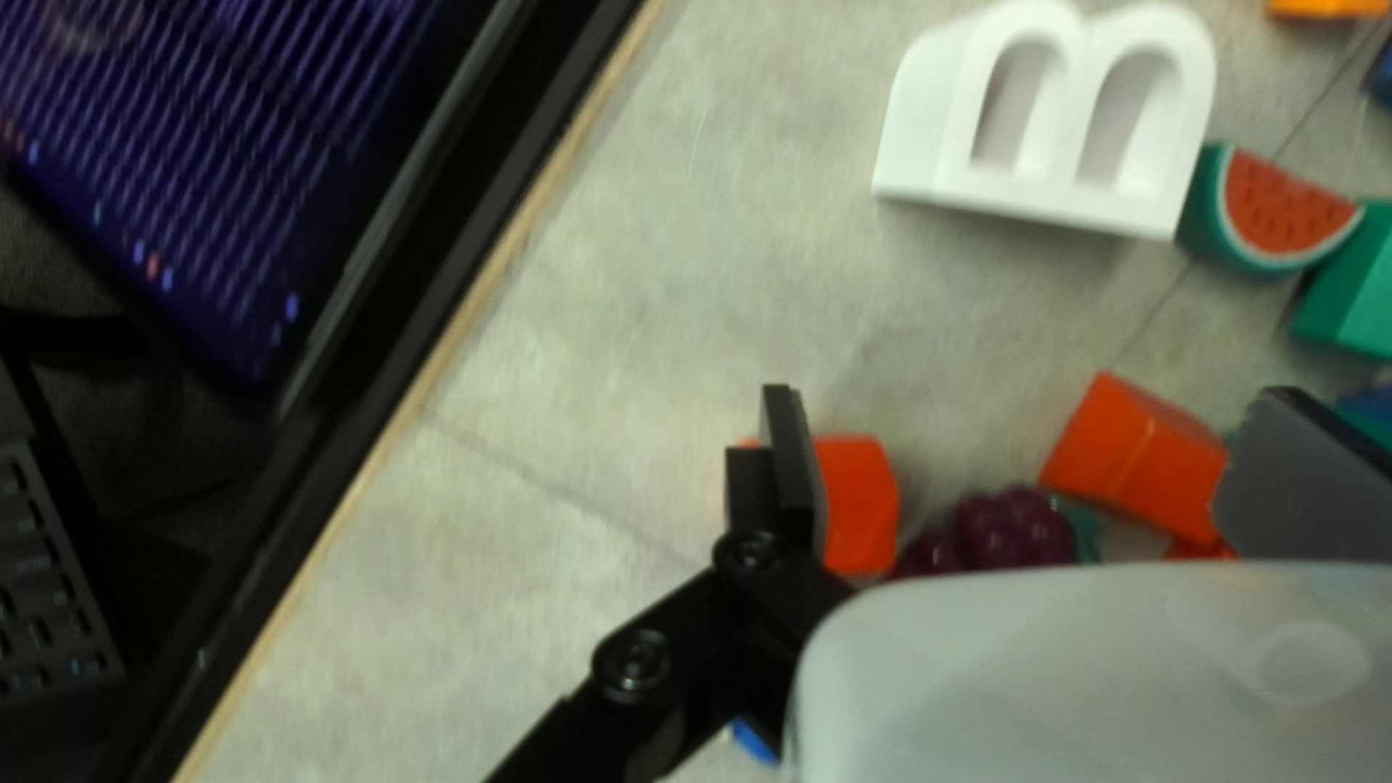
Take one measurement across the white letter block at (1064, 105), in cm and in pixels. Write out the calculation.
Actual span ≈ 7.4 cm
Edge pixels: (894, 79), (1204, 127)
Span in pixels = √((1204 − 894)² + (127 − 79)²) = 314 px
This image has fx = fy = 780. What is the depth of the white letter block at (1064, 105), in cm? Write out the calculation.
Depth = focal length × actual span ÷ span in pixels = 780 × 7.4 ÷ 314 = 18.4 cm
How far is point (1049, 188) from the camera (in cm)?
18.1
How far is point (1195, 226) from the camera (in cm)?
21.9
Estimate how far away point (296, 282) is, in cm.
19.2
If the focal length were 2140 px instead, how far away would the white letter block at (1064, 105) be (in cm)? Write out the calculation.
Depth = focal length × actual span ÷ span in pixels = 2140 × 7.4 ÷ 314 = 50.4 cm
